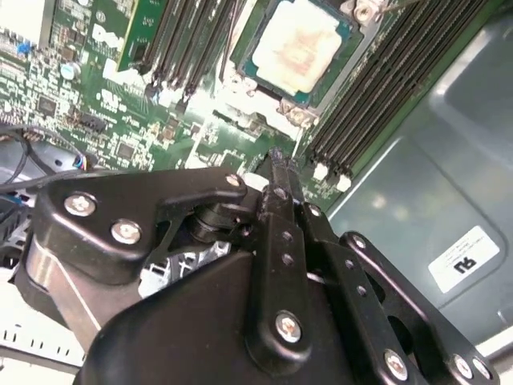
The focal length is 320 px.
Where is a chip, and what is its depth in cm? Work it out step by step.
Position in the image: (297, 43)
Edge pixels: (265, 28), (328, 65)
Size in the image = sqrt((328 - 265)^2 + (65 - 28)^2) = 73 px
True size: about 4.3 cm
Distance from the camera = focal length * true size / size in the image = 320 * 4.3 / 73 = 18.8 cm
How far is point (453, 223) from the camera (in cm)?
15.2
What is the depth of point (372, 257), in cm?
11.2
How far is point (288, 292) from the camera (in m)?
0.071
